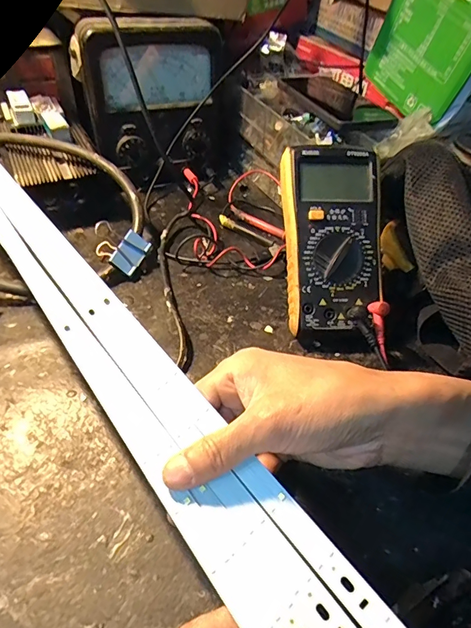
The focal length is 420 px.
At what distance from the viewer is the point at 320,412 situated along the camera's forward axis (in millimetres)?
216

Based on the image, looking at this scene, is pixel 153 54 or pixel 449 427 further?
pixel 153 54

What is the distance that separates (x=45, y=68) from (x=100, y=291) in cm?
41.6

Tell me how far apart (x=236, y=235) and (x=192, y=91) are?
0.197 meters

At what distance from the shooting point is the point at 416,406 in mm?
223

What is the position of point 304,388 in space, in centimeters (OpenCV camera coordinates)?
(3.7, 4.0, 22.6)

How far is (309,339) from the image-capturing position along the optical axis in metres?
0.372

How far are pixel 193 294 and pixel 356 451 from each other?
0.227 m

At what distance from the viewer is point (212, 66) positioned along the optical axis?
507 millimetres

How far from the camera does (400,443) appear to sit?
23.1 centimetres

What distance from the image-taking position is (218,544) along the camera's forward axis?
0.214 m

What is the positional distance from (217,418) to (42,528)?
0.120m

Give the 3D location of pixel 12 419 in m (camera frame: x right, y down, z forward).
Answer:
(-0.156, 0.074, 0.295)

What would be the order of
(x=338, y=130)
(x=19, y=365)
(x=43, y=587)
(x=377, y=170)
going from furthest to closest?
1. (x=338, y=130)
2. (x=377, y=170)
3. (x=19, y=365)
4. (x=43, y=587)

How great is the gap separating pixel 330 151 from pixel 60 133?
32.6 centimetres

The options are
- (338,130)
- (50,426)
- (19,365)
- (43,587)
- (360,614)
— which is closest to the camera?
(360,614)

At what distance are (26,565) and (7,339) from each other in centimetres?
18.5

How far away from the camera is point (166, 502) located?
226 mm

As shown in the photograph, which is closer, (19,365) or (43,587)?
(43,587)

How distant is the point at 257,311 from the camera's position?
0.398 m

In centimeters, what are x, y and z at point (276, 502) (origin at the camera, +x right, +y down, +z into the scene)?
(2.2, 10.1, 22.5)

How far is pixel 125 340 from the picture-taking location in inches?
11.56
